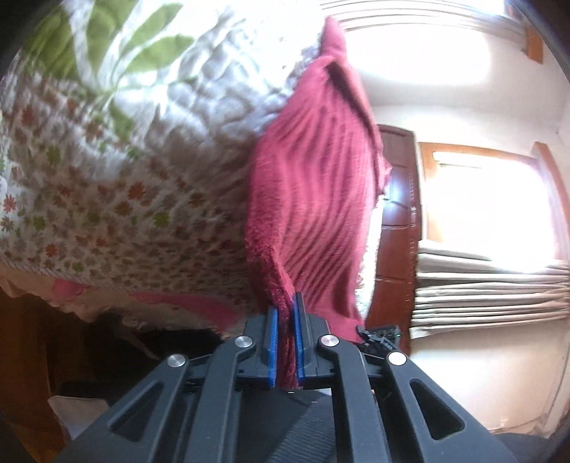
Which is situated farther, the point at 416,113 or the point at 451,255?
the point at 416,113

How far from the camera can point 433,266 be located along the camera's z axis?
1.238m

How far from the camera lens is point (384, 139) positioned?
1.666 m

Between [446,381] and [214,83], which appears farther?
[446,381]

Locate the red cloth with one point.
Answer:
(314, 185)

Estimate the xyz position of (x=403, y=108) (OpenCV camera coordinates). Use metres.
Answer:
(1.283, -1.466, 1.837)

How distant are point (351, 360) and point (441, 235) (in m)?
1.754

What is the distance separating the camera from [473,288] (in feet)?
3.441

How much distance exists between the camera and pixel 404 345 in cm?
120.4

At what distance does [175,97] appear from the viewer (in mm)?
102

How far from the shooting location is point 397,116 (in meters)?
1.833

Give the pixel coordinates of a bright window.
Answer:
[488,203]

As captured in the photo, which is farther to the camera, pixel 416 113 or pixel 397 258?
pixel 416 113

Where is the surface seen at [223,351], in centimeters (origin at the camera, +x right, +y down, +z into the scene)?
(-2.3, 4.0, 7.3)

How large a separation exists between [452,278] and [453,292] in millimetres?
96

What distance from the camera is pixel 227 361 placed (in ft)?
0.222

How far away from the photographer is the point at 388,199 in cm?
149.5

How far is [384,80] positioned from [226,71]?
2.405 meters

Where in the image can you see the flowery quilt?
[118, 171]

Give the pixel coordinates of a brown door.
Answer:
[395,214]

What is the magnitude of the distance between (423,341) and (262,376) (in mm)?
1585
